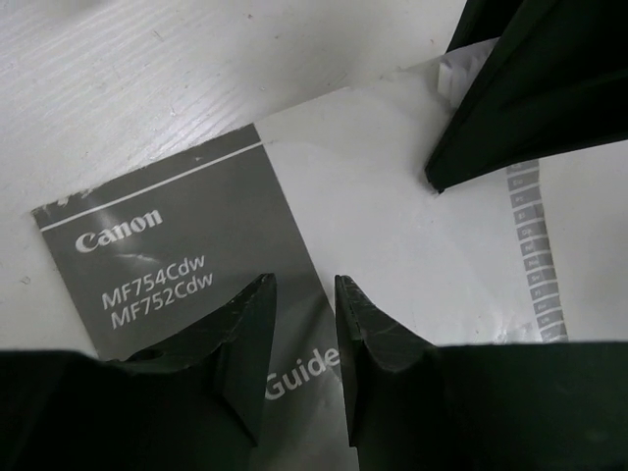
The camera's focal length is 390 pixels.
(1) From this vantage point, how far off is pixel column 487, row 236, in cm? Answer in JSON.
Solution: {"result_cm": 18.5}
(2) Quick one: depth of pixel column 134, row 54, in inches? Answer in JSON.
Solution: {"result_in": 6.3}
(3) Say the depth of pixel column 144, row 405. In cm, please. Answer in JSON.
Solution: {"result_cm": 5.0}
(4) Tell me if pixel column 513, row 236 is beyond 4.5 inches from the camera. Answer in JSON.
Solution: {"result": true}
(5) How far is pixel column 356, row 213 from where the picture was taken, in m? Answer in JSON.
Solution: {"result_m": 0.172}
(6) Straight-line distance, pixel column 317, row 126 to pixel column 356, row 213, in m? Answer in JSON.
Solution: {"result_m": 0.045}
